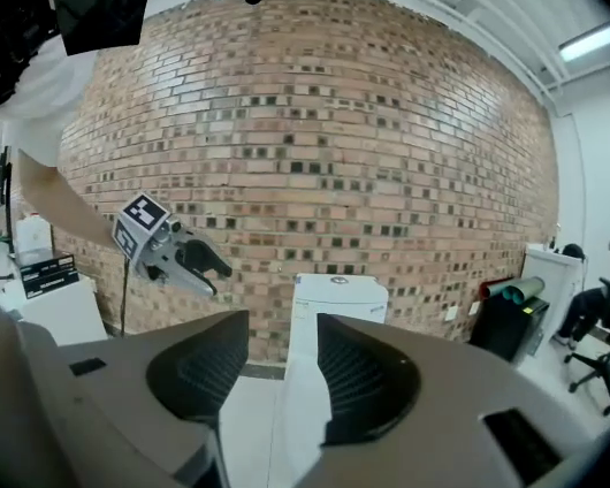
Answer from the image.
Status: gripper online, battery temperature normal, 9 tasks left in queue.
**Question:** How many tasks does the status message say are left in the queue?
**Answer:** 9 tasks

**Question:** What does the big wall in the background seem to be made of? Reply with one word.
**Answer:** Brick

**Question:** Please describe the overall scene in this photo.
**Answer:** The view looks past a gripper's two dark ridged fingers into a room with a large patterned brick wall. A white box-shaped object stands near the wall, and on the left an arm reaches in with another gripper that has black-and-white square markers on it. On the right there is a white cabinet, some rolled-up material and part of someone on a wheeled chair.

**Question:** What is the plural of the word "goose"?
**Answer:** Geese

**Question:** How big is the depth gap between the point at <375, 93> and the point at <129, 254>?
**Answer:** 43.9 cm

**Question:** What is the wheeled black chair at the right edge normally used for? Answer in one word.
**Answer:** Sitting

